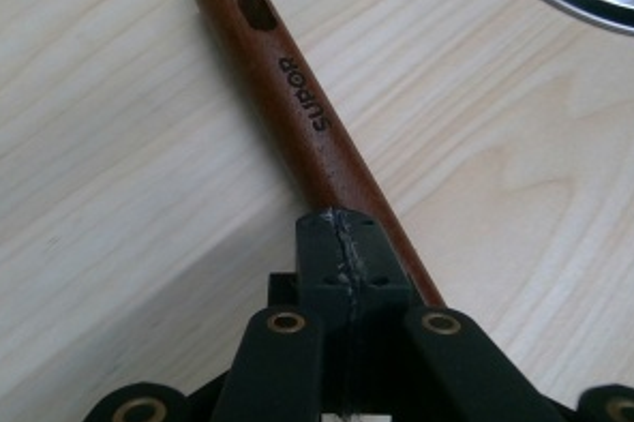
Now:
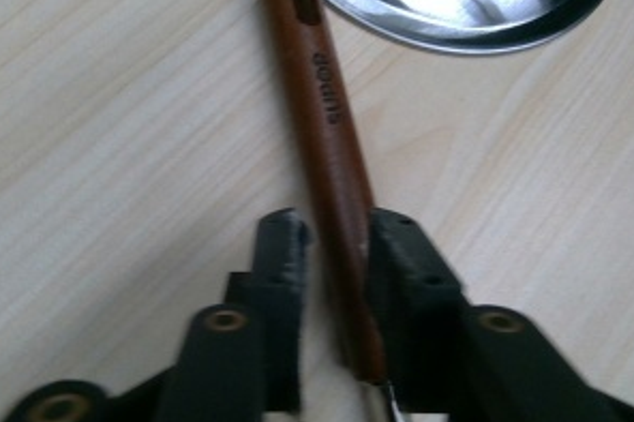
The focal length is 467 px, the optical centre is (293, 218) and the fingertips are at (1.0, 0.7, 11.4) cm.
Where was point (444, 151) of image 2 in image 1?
[632, 122]
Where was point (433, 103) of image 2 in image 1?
[617, 78]
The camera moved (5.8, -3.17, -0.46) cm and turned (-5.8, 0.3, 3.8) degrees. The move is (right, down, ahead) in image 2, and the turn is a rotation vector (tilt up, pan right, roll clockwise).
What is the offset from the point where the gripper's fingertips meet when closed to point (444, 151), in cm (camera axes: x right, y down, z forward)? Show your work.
Match in image 1: (632, 122)
Lens distortion: small
Corrected for the turn = (632, 122) rotated by (5.8, -0.3, -3.8) degrees = (629, 49)
Parallax in x = 629 - 444 = 185 px
Pixels from centre = 629 - 293 = 336 px
Depth = (focal length * move right - pixels from centre * move ahead) / parallax = (467 * 5.8 - 336 * (-0.46)) / 185 = (2708.6 - (-154.56)) / 185 = 2863.16 / 185 = 15.5 cm
Right of the camera = (x - centre x) * depth / focal length = (444 - 293) * 15.5 / 467 = 5.0 cm
Down from the camera = (y - centre y) * depth / focal length = (151 - 218) * 15.5 / 467 = -2.2 cm
From the fingertips = (right, down, depth) - fingertips = (5.0, -2.2, 15.5) - (1.0, 0.7, 11.4) = (4.0, -2.9, 4.1) cm
Between the fingers? no
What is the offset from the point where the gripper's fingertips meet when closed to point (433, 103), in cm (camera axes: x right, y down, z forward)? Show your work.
Match in image 1: (617, 78)
Lens distortion: small
Corrected for the turn = (617, 78) rotated by (5.8, -0.3, -3.8) degrees = (614, 3)
Parallax in x = 614 - 433 = 181 px
Pixels from centre = 614 - 293 = 321 px
Depth = (focal length * move right - pixels from centre * move ahead) / parallax = (467 * 5.8 - 321 * (-0.46)) / 181 = (2708.6 - (-147.66)) / 181 = 2856.26 / 181 = 15.8 cm
Right of the camera = (x - centre x) * depth / focal length = (433 - 293) * 15.8 / 467 = 4.7 cm
Down from the camera = (y - centre y) * depth / focal length = (103 - 218) * 15.8 / 467 = -3.9 cm
From the fingertips = (right, down, depth) - fingertips = (4.7, -3.9, 15.8) - (1.0, 0.7, 11.4) = (3.7, -4.6, 4.4) cm
Between the fingers? no
